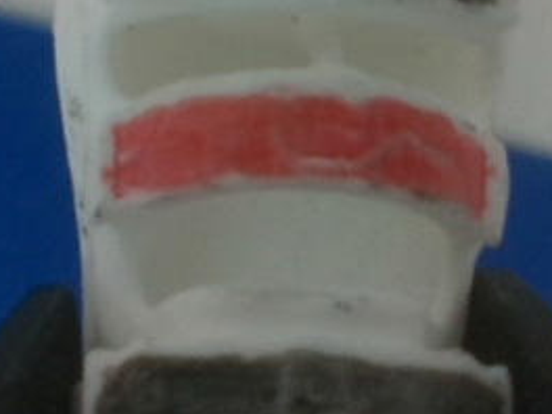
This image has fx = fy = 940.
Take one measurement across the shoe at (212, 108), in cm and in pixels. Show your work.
Actual span ≈ 8.2 cm
Edges: (61, 108), (494, 108)
Apparent span = 494 − 61 = 433 px
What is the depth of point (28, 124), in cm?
17.5
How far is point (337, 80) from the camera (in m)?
0.090
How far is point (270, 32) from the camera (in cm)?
9.1
